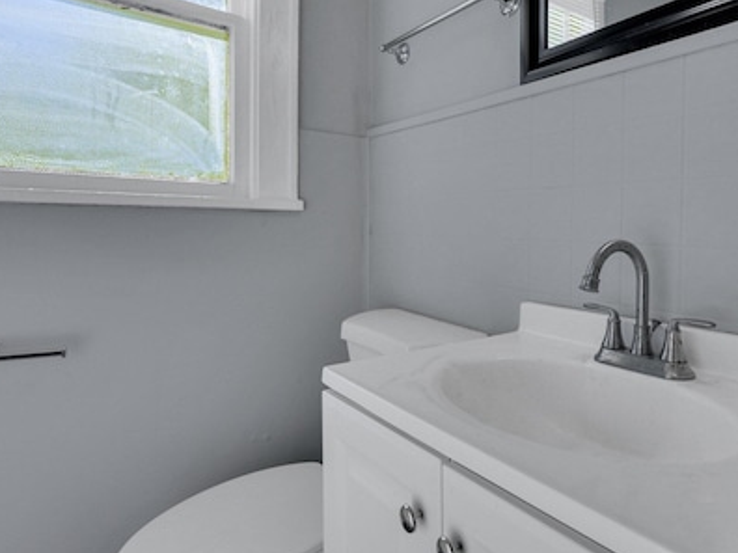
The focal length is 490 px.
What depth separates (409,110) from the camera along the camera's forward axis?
1385 mm

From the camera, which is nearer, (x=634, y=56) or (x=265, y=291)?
(x=634, y=56)

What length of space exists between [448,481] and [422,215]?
89 cm

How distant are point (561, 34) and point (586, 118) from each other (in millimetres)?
196

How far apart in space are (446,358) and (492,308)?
363mm

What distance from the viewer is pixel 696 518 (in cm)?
35

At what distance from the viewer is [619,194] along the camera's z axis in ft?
2.66

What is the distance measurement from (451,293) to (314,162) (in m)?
0.59

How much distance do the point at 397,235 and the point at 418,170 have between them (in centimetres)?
21

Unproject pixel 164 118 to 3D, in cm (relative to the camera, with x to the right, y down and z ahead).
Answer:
(-51, -42, 136)

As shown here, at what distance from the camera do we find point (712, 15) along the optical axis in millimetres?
655

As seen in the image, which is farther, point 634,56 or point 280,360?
point 280,360

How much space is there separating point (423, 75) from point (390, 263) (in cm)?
55

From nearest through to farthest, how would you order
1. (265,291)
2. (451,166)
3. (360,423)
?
(360,423)
(451,166)
(265,291)

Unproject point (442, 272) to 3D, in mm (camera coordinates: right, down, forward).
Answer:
(203, -12, 1275)

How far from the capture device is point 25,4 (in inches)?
47.6

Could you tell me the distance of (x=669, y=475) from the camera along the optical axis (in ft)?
1.33

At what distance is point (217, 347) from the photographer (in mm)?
1408

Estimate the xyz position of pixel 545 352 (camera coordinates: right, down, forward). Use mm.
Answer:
(317, 135, 838)

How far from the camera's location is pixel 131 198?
124 cm

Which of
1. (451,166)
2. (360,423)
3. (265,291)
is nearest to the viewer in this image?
(360,423)

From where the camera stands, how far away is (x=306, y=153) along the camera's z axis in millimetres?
1477
